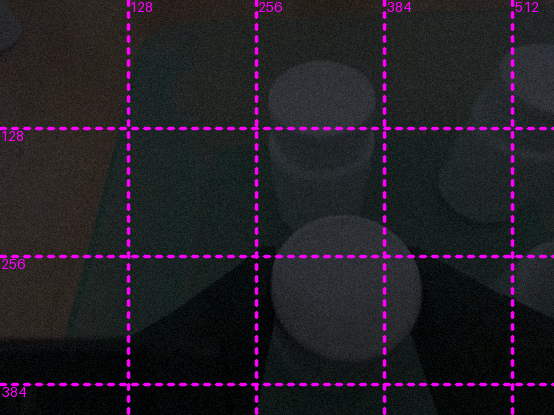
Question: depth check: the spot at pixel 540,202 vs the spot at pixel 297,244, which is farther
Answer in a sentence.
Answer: The spot at pixel 540,202 is deeper.

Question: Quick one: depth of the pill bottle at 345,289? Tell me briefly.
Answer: Maybe 3.4 inches.

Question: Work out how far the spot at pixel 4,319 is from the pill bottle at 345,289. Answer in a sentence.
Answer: It comes to 6.1 inches.

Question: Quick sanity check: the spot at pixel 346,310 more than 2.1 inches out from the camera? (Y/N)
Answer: Y.

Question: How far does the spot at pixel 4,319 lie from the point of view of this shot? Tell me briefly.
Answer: Maybe 6.5 inches.

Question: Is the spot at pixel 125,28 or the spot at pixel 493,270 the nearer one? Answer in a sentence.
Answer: The nearer one is the spot at pixel 493,270.

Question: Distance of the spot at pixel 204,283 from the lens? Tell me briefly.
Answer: 6.5 inches or so.

